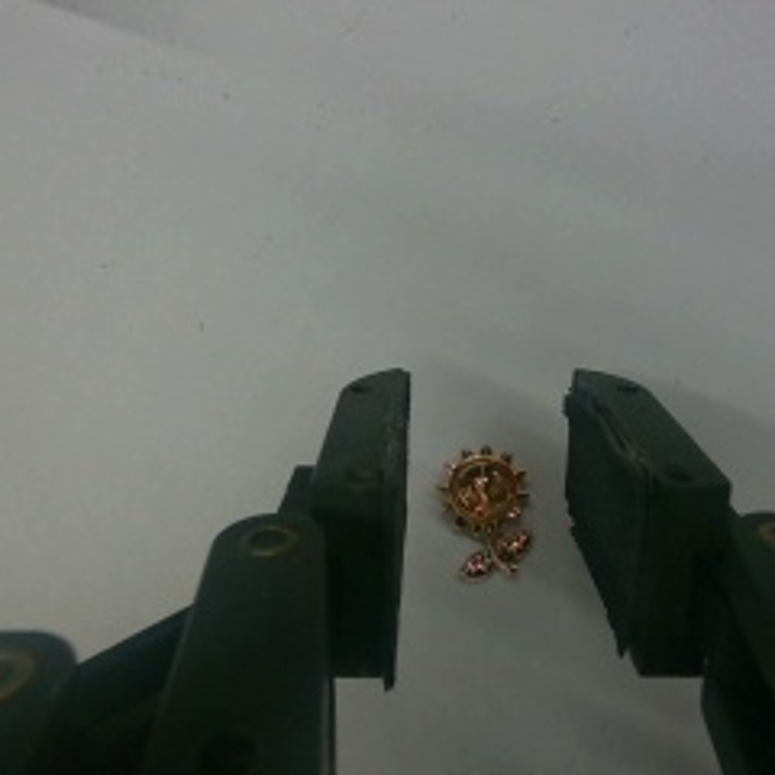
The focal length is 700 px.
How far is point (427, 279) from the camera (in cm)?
13.1
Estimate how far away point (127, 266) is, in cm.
14.1
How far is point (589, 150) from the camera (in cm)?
13.2
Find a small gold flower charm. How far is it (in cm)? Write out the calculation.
Pixel: (482, 492)
Edges: (478, 454), (497, 569)
Span in the image = √((497 − 478)² + (569 − 454)²) = 117 px
Actual span ≈ 1.9 cm
Depth = focal length × actual span / span in the image = 700 × 1.9 / 117 = 11.4 cm
